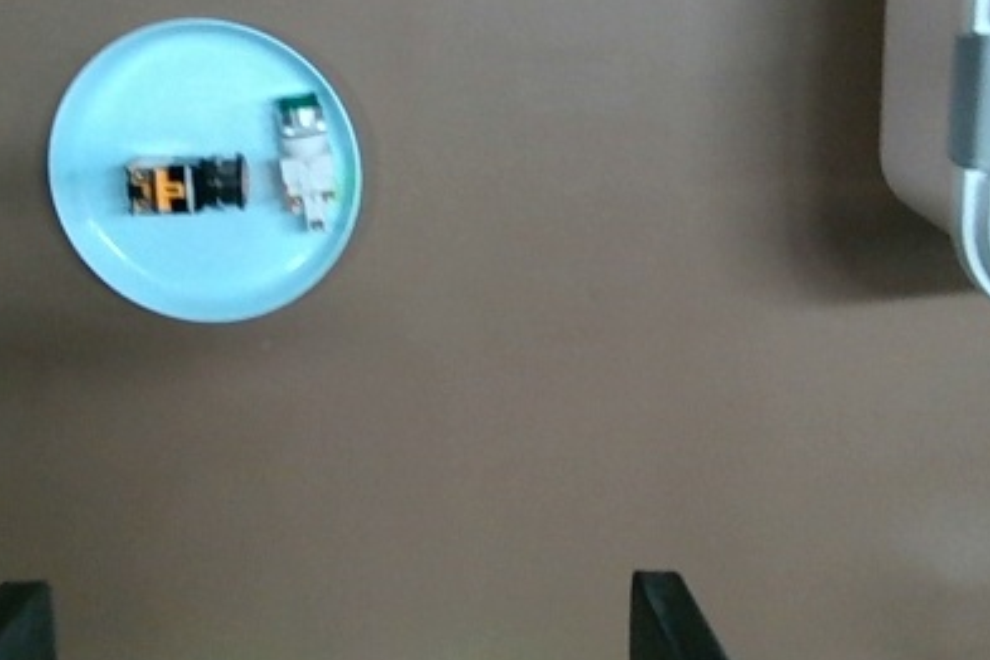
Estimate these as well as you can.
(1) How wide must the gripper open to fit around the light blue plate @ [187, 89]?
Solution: 186 millimetres
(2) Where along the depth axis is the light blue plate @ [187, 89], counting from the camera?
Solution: 585 millimetres
